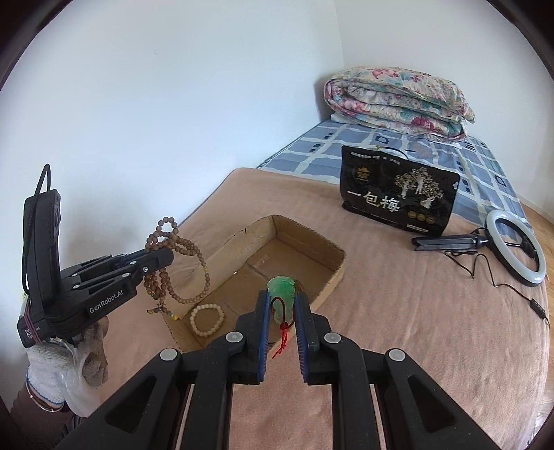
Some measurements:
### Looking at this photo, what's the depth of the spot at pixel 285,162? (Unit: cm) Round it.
about 69 cm

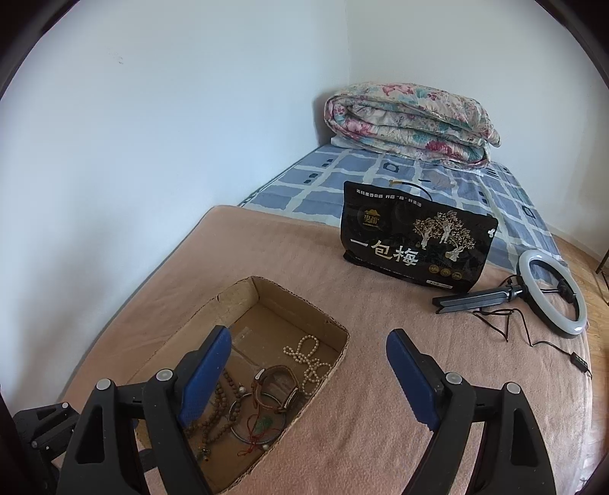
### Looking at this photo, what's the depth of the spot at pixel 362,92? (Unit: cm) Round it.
about 71 cm

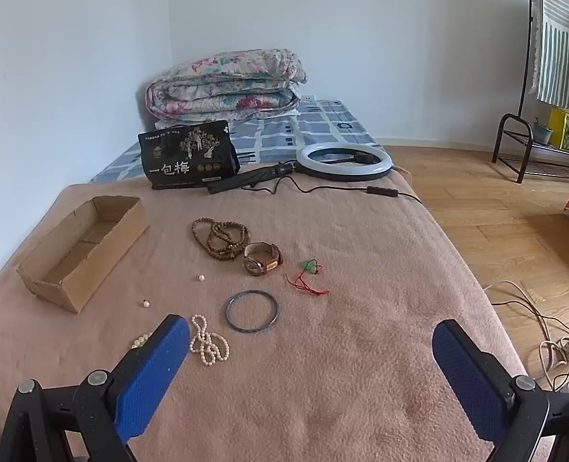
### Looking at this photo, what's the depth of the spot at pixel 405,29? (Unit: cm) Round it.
about 138 cm

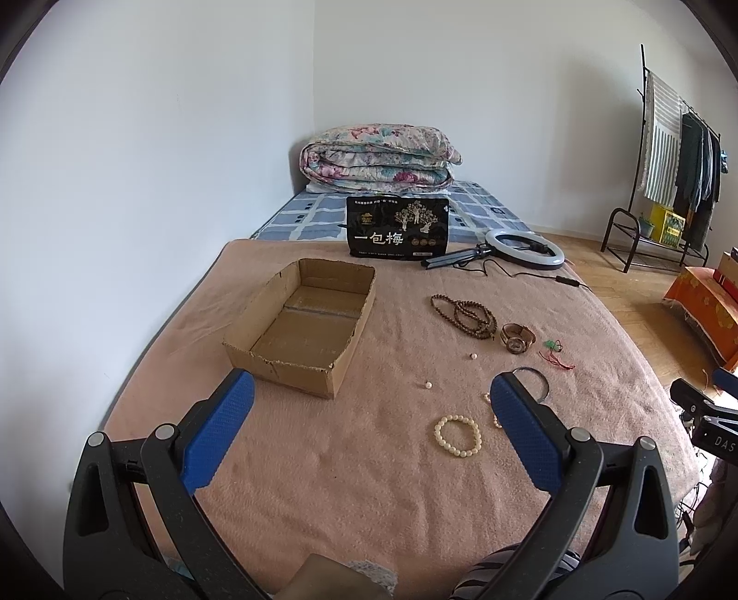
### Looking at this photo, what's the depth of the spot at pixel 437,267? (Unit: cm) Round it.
about 65 cm

